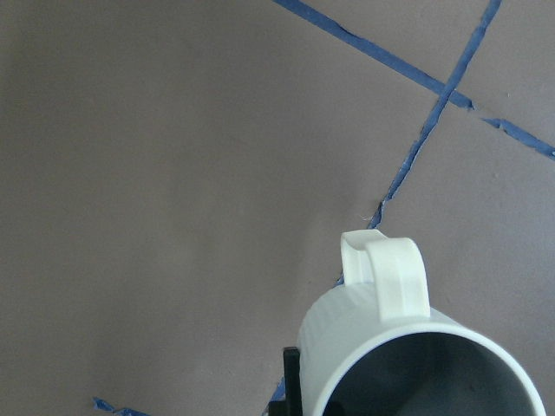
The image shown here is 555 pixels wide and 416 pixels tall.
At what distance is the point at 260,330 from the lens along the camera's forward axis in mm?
381

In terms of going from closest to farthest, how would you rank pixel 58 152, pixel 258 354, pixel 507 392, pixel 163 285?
pixel 507 392 → pixel 58 152 → pixel 163 285 → pixel 258 354

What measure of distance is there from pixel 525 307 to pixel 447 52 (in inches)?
10.26

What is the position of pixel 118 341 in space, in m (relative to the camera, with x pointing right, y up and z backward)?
(-0.147, -0.121, -0.371)

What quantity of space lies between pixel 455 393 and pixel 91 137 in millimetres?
309

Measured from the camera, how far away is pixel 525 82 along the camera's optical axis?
0.348m

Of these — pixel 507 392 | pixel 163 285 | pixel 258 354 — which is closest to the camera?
pixel 507 392

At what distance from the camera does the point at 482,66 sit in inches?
13.45

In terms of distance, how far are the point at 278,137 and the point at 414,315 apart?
8.76 inches

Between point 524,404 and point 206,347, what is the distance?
0.282 meters

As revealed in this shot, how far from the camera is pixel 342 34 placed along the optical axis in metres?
0.326

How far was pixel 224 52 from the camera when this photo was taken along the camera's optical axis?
12.65 inches

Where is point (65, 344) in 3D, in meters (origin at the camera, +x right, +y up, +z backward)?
(-0.193, -0.122, -0.366)

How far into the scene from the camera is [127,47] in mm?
314

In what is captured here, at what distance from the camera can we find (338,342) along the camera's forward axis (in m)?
0.151

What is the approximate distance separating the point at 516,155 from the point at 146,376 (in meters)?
0.398

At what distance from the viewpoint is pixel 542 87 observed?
1.151ft

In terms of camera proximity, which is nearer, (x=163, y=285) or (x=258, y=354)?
(x=163, y=285)

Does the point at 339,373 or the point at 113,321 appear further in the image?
the point at 113,321

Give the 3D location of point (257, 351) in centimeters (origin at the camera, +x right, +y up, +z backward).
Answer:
(-1.9, -13.5, -38.6)

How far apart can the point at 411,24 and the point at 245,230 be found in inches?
8.65

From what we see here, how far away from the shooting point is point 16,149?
0.324 meters

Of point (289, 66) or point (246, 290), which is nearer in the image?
point (289, 66)
